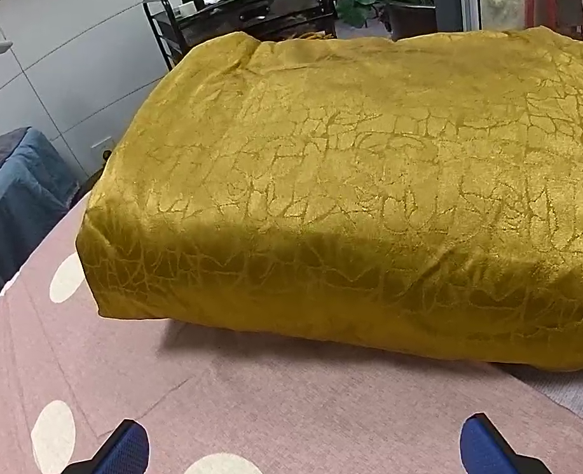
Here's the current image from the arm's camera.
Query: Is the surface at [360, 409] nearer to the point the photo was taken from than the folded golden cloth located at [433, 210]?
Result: No.
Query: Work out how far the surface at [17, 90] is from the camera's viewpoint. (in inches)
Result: Roughly 42 inches.
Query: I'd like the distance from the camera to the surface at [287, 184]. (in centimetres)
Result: Roughly 19 centimetres.
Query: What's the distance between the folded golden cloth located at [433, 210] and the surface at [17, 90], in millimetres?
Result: Roughly 1483 millimetres.
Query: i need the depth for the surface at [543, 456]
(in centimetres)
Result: Roughly 14 centimetres.
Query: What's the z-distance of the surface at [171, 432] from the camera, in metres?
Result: Roughly 0.23 metres.
